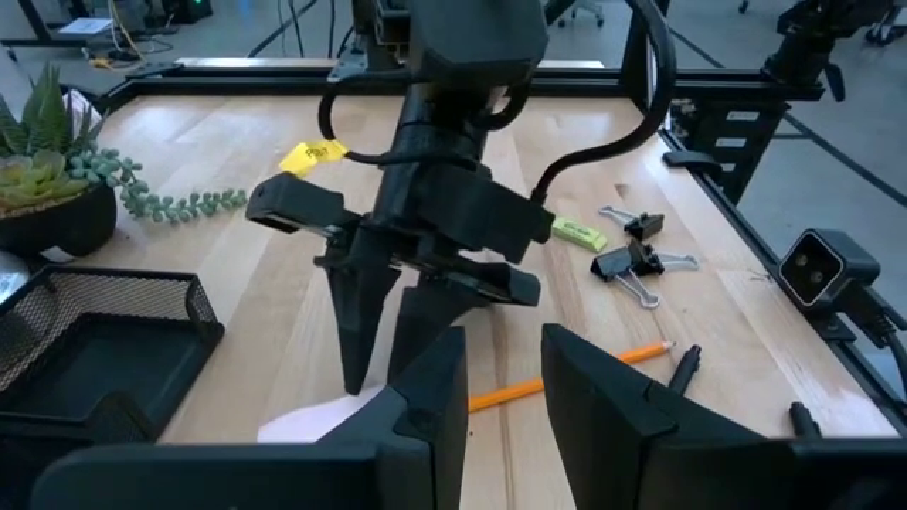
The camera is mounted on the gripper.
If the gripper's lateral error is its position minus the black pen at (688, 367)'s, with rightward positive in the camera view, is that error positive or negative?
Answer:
Negative.
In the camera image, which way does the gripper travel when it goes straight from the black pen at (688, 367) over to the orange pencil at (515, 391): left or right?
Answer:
Left.
